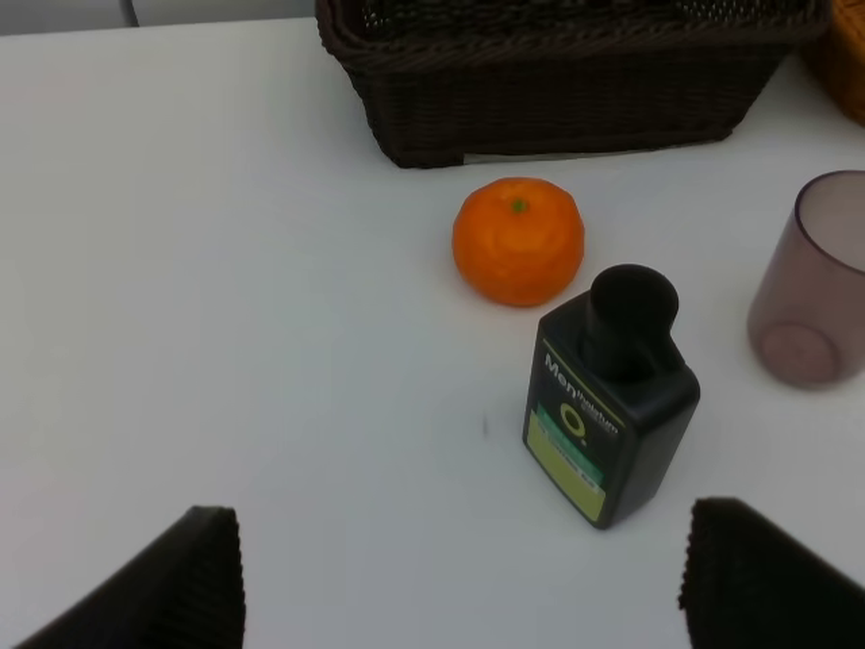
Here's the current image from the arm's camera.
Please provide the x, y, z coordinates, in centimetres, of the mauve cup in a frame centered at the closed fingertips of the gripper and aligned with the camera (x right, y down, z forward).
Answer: (17.0, -3.4, 26.7)
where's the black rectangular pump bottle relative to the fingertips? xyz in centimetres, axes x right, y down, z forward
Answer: (6.4, -0.6, 19.1)
